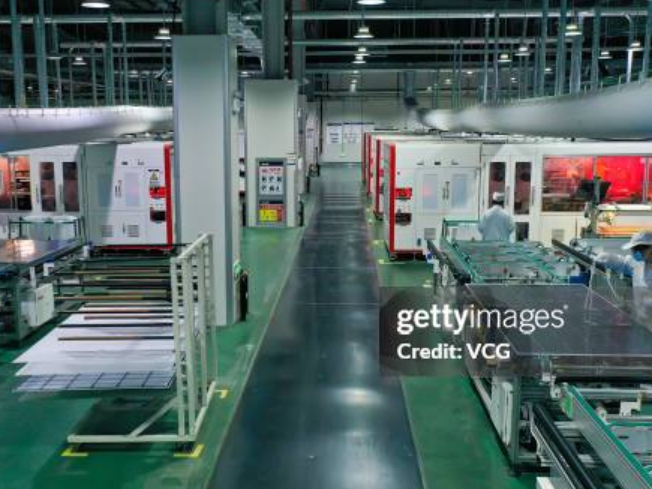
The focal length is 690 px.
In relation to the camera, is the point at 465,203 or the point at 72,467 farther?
the point at 465,203

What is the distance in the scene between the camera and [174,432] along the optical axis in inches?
245

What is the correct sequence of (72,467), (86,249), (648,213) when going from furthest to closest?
1. (648,213)
2. (86,249)
3. (72,467)

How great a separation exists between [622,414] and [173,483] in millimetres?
3291

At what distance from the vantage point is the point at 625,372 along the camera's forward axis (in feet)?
17.4

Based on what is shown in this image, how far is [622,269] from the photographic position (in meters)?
7.50

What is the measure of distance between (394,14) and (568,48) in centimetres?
1146

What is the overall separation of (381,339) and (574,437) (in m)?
5.37

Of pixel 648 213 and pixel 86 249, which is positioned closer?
pixel 86 249

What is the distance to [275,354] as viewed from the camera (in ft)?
27.3

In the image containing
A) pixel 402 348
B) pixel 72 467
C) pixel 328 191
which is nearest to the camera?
pixel 72 467

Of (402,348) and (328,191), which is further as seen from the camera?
(328,191)

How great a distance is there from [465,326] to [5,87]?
2782 centimetres

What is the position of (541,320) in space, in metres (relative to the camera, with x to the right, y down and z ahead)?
(1.88, 0.66, 6.12)

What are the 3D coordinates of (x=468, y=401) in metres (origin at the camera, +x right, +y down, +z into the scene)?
(1.43, 1.58, 7.06)

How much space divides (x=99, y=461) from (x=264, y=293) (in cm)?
570

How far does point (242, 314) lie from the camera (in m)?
9.63

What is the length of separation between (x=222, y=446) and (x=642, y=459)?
11.9ft

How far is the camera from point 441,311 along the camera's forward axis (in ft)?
28.1

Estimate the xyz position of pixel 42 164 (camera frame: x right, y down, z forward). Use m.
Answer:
(-5.50, -1.56, 13.24)

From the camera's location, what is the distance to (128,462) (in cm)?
567

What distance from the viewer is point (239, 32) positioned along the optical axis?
545 inches

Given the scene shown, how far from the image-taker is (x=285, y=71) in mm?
17700
